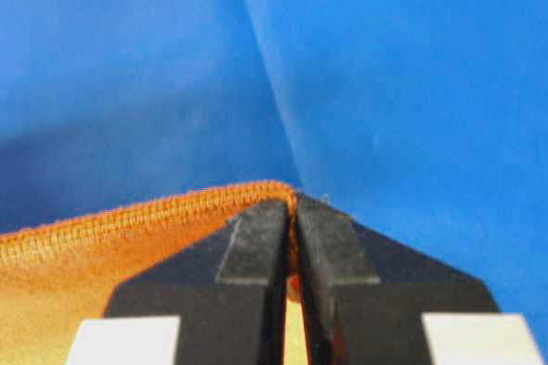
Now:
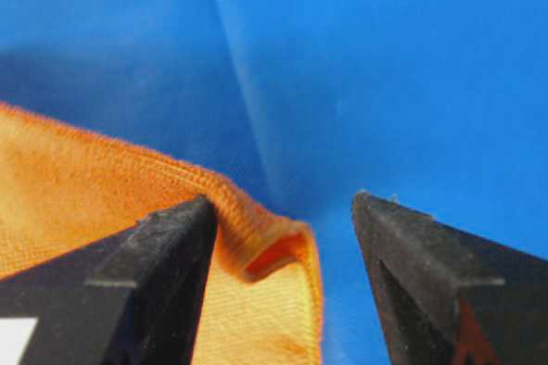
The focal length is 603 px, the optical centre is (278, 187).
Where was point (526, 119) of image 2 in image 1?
[541, 142]
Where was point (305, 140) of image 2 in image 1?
[336, 166]
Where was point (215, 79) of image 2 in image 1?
[251, 111]
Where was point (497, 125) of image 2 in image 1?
[514, 148]
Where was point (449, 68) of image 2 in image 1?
[467, 96]
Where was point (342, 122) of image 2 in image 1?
[369, 149]
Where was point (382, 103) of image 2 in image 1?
[406, 130]
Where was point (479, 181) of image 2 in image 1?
[499, 201]
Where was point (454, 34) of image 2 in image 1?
[472, 64]
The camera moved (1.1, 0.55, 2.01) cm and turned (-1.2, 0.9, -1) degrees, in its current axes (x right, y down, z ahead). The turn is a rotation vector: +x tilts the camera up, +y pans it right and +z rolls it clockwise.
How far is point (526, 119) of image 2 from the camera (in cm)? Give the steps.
In image 1: (541, 142)
Lens distortion: small
Corrected for the turn = (541, 142) rotated by (1.2, -0.9, 1) degrees = (531, 134)
Disparity in y = 134 - 119 = 15 px
Pixels from centre = 134 - 187 = -53 px
Depth = (focal length * move down - pixels from centre * move ahead) / disparity = (603 * 0.55 - (-53) * 2.01) / 15 = (331.65 - (-106.53)) / 15 = 438.18 / 15 = 29.2 cm
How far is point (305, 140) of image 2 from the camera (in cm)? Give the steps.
In image 1: (336, 166)
Lens distortion: small
Corrected for the turn = (336, 166) rotated by (1.2, -0.9, 1) degrees = (327, 154)
Disparity in x = 327 - 305 = 22 px
Pixels from centre = 327 - 278 = 49 px
Depth = (focal length * move right - pixels from centre * move ahead) / disparity = (603 * 1.1 - 49 * 2.01) / 22 = (663.3 - 98.49) / 22 = 564.81 / 22 = 25.7 cm
